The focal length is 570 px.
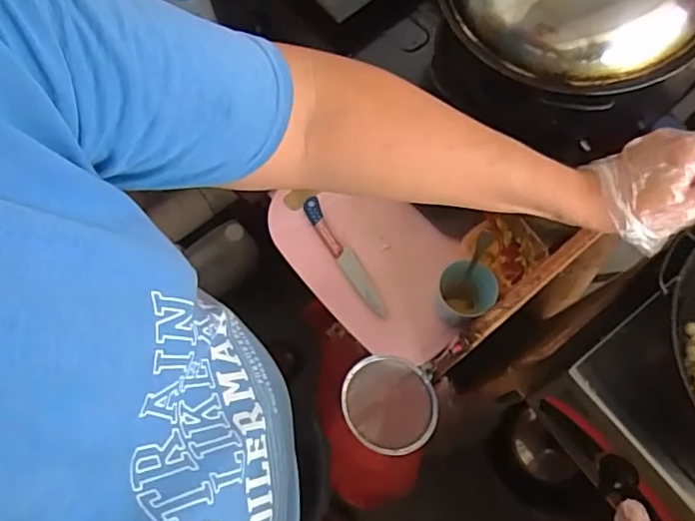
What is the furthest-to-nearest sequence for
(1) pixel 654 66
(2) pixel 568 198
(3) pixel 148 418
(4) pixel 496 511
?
(4) pixel 496 511 → (1) pixel 654 66 → (2) pixel 568 198 → (3) pixel 148 418

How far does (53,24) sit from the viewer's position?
245 millimetres

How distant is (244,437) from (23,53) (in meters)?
0.26

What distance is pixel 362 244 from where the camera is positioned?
845 millimetres

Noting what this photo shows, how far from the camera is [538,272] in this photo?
562 millimetres

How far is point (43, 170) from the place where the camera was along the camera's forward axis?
0.804ft

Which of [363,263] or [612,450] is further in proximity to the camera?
[363,263]

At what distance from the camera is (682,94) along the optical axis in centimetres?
74.3

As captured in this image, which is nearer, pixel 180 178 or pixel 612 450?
pixel 180 178

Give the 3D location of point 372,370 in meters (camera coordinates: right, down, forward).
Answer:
(0.032, 0.141, 0.732)

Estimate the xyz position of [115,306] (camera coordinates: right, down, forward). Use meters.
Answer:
(-0.111, 0.022, 0.275)

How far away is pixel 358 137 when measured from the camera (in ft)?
1.33

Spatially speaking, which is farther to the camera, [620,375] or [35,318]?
[620,375]

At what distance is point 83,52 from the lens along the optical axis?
0.26 meters

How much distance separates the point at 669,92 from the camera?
74.7 cm

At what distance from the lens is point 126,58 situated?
0.27 metres

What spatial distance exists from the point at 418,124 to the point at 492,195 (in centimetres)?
8.8

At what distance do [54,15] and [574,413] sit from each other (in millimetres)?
723

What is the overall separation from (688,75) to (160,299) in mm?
723

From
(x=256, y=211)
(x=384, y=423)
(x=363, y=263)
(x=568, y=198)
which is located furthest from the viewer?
(x=256, y=211)

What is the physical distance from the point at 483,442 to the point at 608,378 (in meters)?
0.58

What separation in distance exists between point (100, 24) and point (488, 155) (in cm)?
27.8

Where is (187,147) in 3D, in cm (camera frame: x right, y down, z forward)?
(-9.0, -6.4, 32.3)
